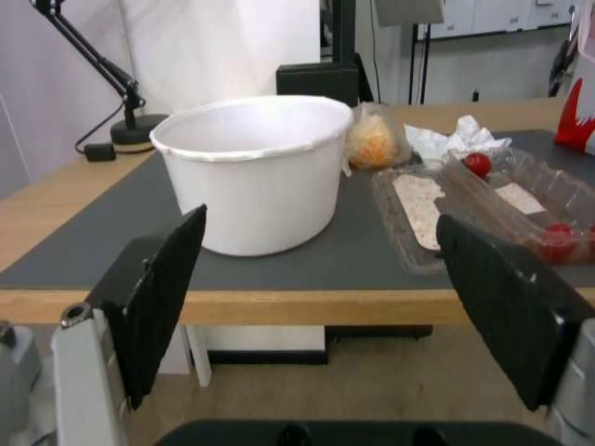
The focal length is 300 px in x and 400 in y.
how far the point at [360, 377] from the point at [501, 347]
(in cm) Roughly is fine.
approx. 115 cm
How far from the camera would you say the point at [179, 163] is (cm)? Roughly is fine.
approx. 28 cm
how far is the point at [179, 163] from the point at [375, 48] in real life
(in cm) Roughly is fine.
approx. 306 cm
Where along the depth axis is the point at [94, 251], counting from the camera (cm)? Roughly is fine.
approx. 33 cm
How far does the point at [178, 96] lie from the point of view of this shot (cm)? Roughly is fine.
approx. 91 cm
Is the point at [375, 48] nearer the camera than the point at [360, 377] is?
no
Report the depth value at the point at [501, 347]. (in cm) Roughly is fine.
approx. 9 cm
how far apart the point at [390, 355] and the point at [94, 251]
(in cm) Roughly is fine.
approx. 113 cm
